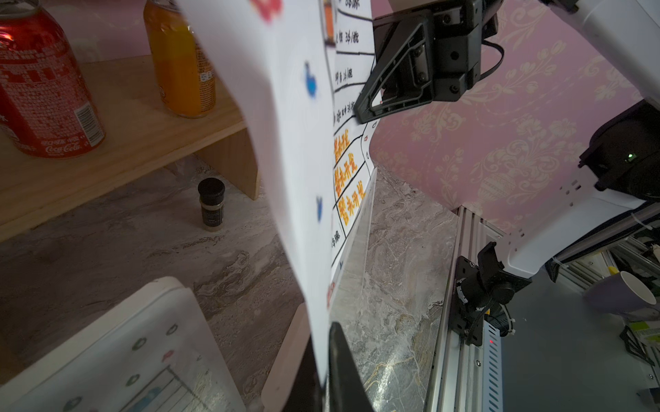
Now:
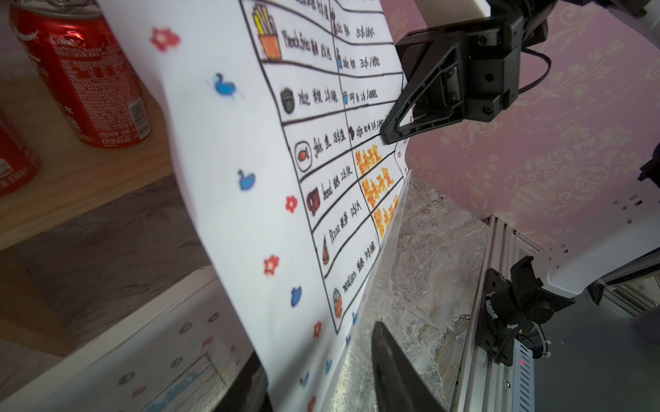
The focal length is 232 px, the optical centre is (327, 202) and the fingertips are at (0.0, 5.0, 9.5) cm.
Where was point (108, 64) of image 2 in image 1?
[46, 66]
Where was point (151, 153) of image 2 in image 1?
[105, 160]
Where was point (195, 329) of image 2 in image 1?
[150, 343]
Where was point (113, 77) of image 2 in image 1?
[54, 81]
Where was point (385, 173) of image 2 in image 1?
[351, 159]
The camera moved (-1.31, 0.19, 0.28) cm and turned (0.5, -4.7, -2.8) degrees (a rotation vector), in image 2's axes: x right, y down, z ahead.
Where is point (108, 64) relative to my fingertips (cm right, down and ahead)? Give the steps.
Match in image 1: (46, 66)
Lens distortion: small
Corrected for the turn = (46, 66) rotated by (-0.5, 4.7, 2.8) degrees = (96, 68)
Shift in x = 96 − 108 = -12 px
Pixels from centre = 96 − 327 = -231 px
Depth = (focal length × move right − pixels from centre × move ahead) ÷ shift = (232 × (-1.31) − (-231) × 0.28) ÷ (-12) = (-303.92 − (-64.68)) ÷ (-12) = -239.24 ÷ (-12) = 19.9 cm
Right of the camera ≈ -18.9 cm
Down from the camera ≈ -11.2 cm
Offset = (right, down, depth) − fingertips = (-18.9, -11.2, 19.9) − (0.0, 5.0, 9.5) = (-18.9, -16.2, 10.4) cm
Between the fingers? no
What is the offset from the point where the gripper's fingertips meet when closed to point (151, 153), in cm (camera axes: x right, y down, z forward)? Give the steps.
Match in image 1: (105, 160)
Lens distortion: small
Corrected for the turn = (105, 160) rotated by (-0.5, 4.7, 2.8) degrees = (141, 155)
Shift in x = 141 − 151 = -10 px
Pixels from centre = 141 − 327 = -186 px
Depth = (focal length × move right − pixels from centre × move ahead) ÷ shift = (232 × (-1.31) − (-186) × 0.28) ÷ (-10) = (-303.92 − (-52.08)) ÷ (-10) = -251.84 ÷ (-10) = 25.2 cm
Right of the camera ≈ -19.3 cm
Down from the camera ≈ -5.0 cm
Offset = (right, down, depth) − fingertips = (-19.3, -5.0, 25.2) − (0.0, 5.0, 9.5) = (-19.3, -10.0, 15.7) cm
Between the fingers? no
